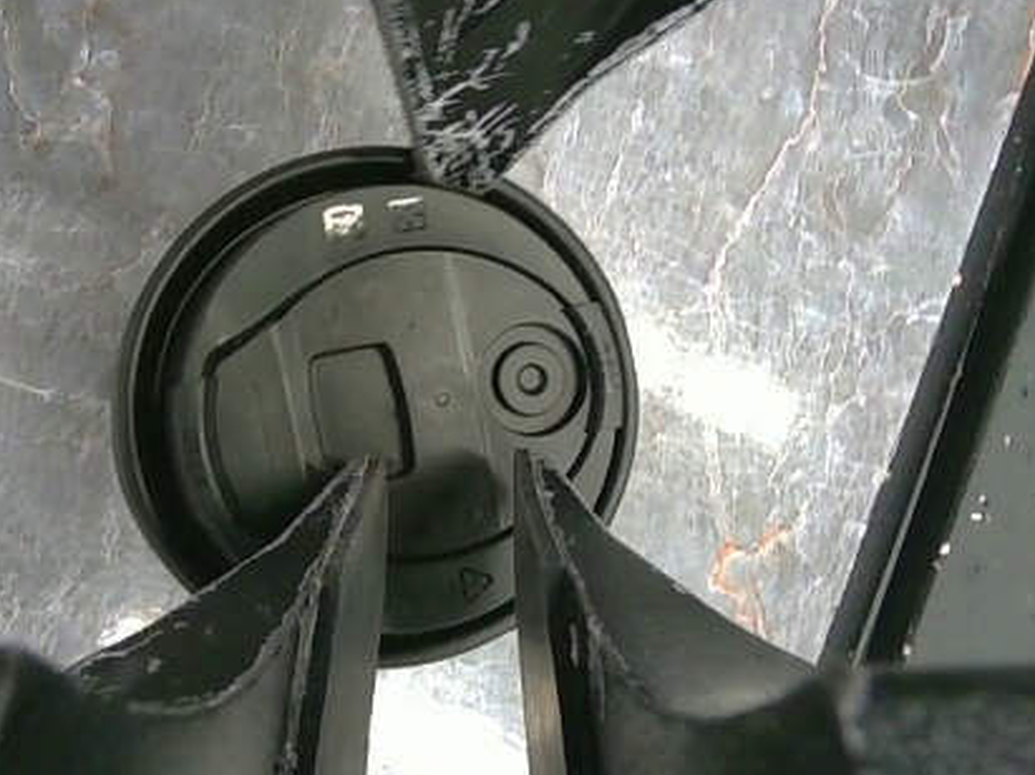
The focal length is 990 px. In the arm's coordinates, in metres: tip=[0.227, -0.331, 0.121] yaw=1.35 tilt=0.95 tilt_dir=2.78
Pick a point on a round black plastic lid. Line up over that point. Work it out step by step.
Round black plastic lid: at (351, 313)
Where the gripper would land: (441, 477)
Gap right in the picture ≈ -0.014 m
Gap up in the picture ≈ 0.025 m
Picture right, in the arm's axes = (cos(yaw), sin(yaw)) = (cos(1.35), sin(1.35)) = (0.219, 0.976)
Picture up, in the arm's axes = (-sin(yaw), cos(yaw)) = (-0.976, 0.219)
Move = gap right × picture right + gap up × picture up = -0.014 × (0.219, 0.976) + 0.025 × (-0.976, 0.219) = (-0.027, -0.008) m
Goal = tip + move = (0.227, -0.331) + (-0.027, -0.008) = (0.200, -0.339) m
Distance to move = √((-0.027)² + (-0.008)²) = 0.028 m
Lined up before the move (within 0.02 m)? 0.028 ≥ 0.02, so no
